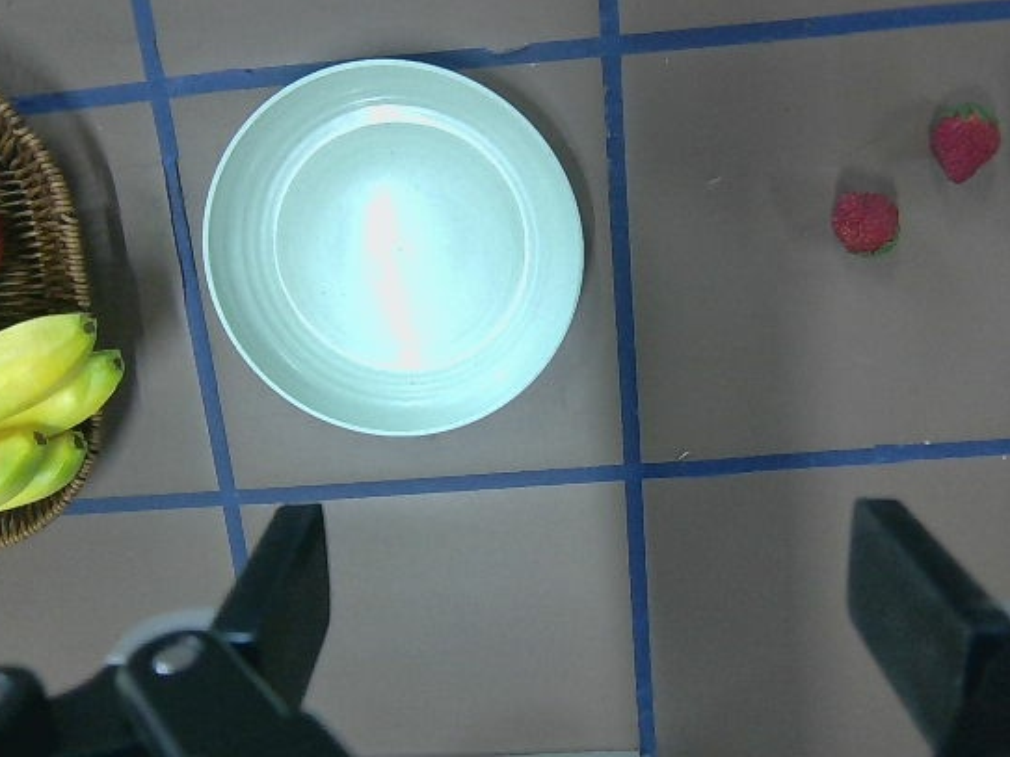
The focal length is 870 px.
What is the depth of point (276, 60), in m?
0.450
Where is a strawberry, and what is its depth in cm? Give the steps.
Position in the image: (966, 134)
Endpoints: (940, 117), (984, 161)
Apparent size = √((984 - 940)² + (161 - 117)²) = 62 px
Real size ≈ 3.1 cm
Depth = focal length × real size / apparent size = 870 × 3.1 / 62 = 43.5 cm
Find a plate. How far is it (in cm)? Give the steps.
Position in the image: (395, 244)
Endpoints: (203, 247), (583, 247)
Apparent size = 583 - 203 = 380 px
Real size ≈ 19.6 cm
Depth = focal length × real size / apparent size = 870 × 19.6 / 380 = 44.9 cm
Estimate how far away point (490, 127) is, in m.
0.440
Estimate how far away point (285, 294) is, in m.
0.470
